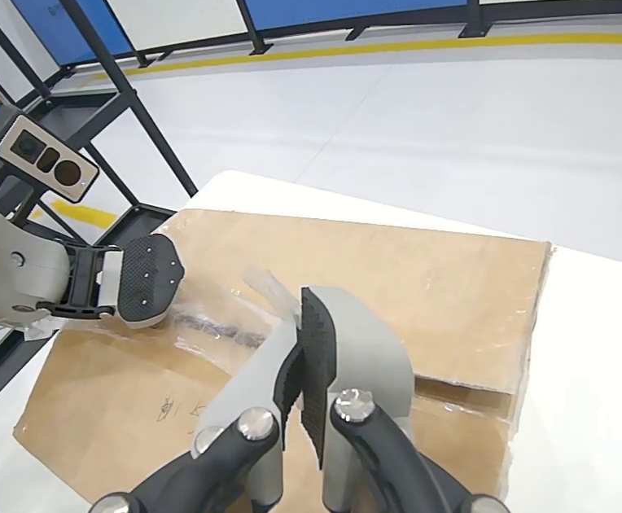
<question>Depth-wise, which is further back, the surface at (71, 446) or the surface at (459, 206)? Reply in plain English.</question>
<answer>The surface at (459, 206) is more distant.</answer>
<question>i need the depth for the surface at (295, 142)
No need to be exact. Reply in plain English.</question>
<answer>Roughly 1.8 m.</answer>
<question>how far away is the surface at (129, 335) from the camera in this shot
No need to be exact. Reply in plain English.</question>
<answer>Estimated at 0.3 m.</answer>
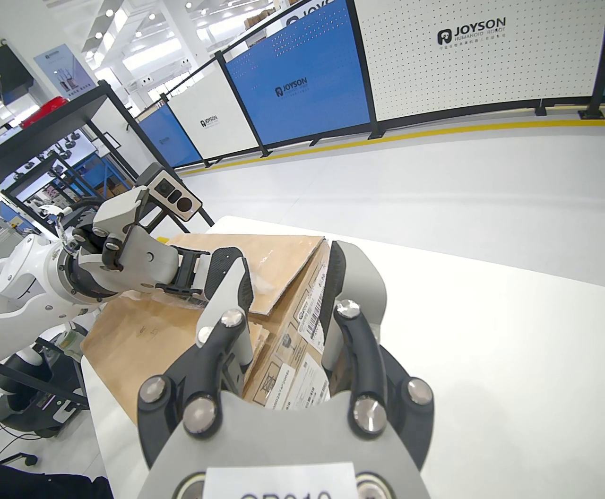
<question>Depth-wise, which is further back, the surface at (365, 71) or the surface at (277, 323)? Reply in plain English.</question>
<answer>The surface at (365, 71) is more distant.</answer>
<question>i need the depth for the surface at (72, 106)
No need to be exact. Reply in plain English.</question>
<answer>Roughly 0.6 m.</answer>
<question>how far away is the surface at (329, 6) from the camera in this shot
No need to be exact. Reply in plain English.</question>
<answer>Estimated at 1.5 m.</answer>
